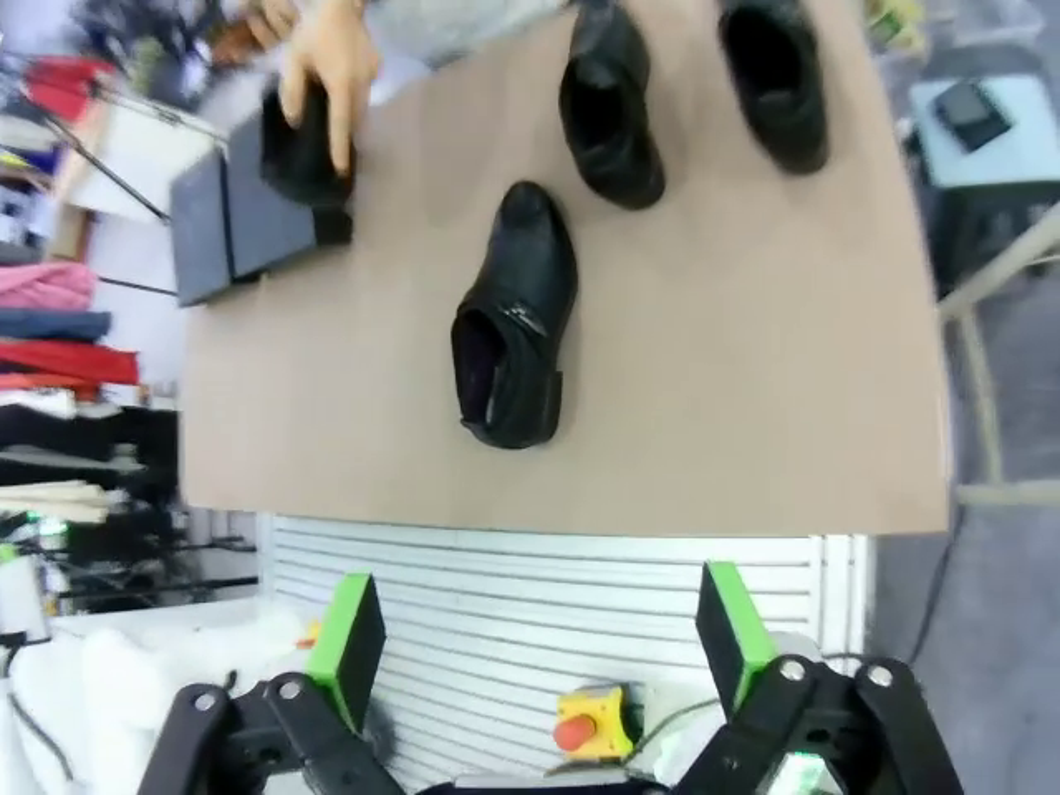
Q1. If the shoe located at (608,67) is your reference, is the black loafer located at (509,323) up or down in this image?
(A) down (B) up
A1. A

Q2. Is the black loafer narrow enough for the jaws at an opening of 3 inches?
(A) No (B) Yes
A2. A

